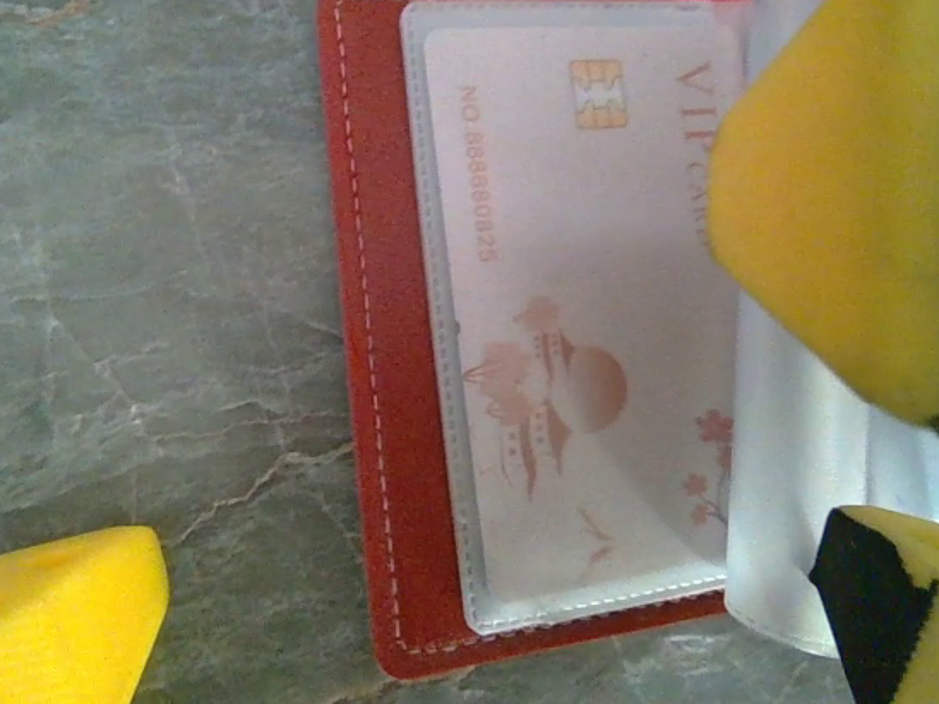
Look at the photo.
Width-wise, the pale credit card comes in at 0.050 m.
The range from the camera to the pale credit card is 0.107 m.
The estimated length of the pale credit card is 0.095 m.
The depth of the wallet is 0.104 m.
